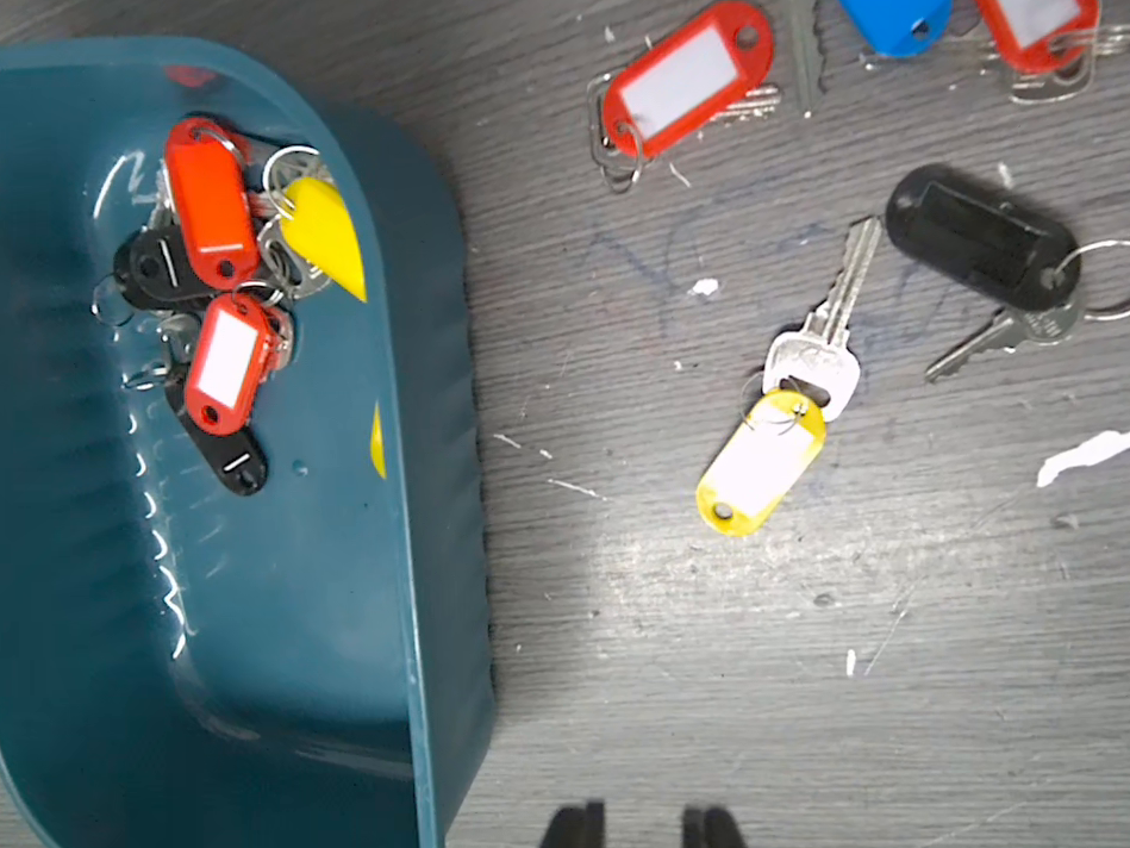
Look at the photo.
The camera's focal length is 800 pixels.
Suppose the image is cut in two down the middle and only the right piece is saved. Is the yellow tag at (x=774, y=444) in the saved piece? yes
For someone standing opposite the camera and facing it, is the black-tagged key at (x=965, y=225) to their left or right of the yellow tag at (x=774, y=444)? left
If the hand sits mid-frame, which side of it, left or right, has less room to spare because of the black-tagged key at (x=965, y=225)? right
